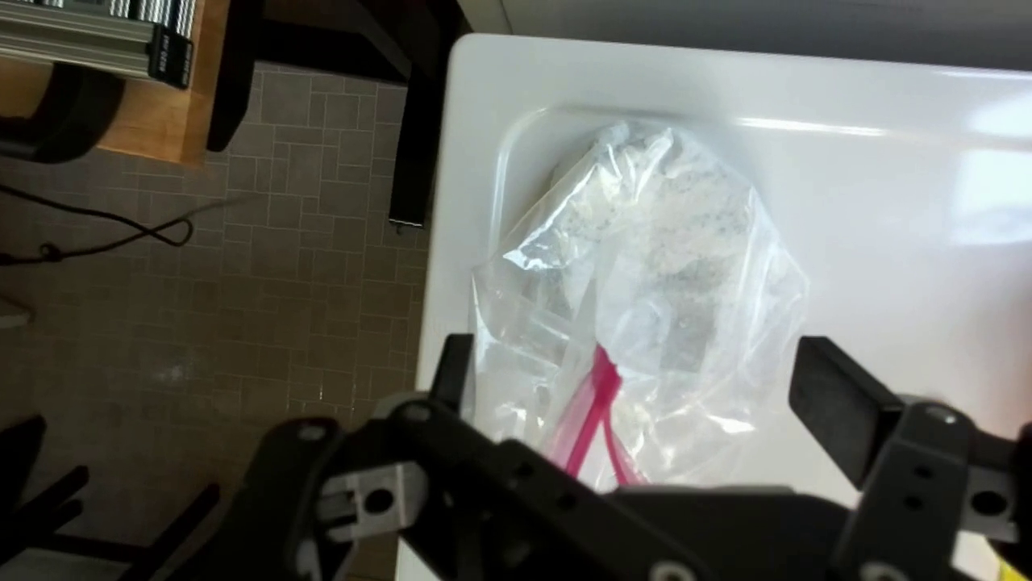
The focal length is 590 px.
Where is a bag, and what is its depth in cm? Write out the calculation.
Location: (686, 217)
Edge pixels: (516, 225), (752, 419)
Apparent size = sqrt((752 - 516)**2 + (419 - 225)**2) = 306 px
Real size ~ 17.1 cm
Depth = focal length * real size / apparent size = 590 * 17.1 / 306 = 33.0 cm
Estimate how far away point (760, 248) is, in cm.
32.3
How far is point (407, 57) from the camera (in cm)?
91.9
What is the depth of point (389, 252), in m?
1.262
